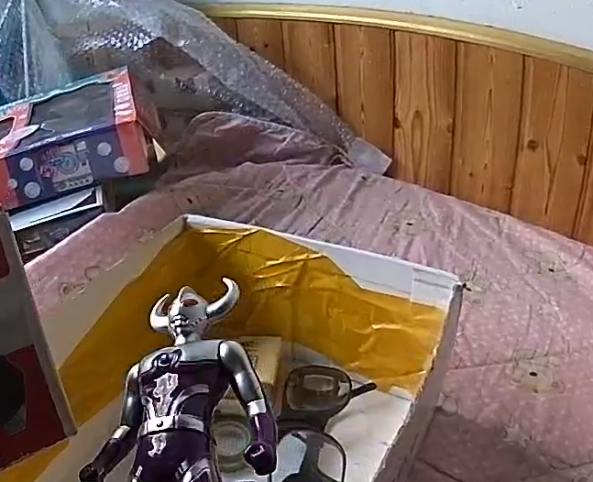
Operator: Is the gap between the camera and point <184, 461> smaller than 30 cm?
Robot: yep
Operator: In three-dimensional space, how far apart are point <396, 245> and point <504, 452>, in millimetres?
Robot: approx 297 mm
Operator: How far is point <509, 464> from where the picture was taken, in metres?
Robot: Roughly 0.37 m.
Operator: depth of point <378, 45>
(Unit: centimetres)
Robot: About 73 cm from the camera.
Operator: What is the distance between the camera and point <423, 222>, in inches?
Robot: 27 in from the camera.
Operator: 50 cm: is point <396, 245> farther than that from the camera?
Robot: yep
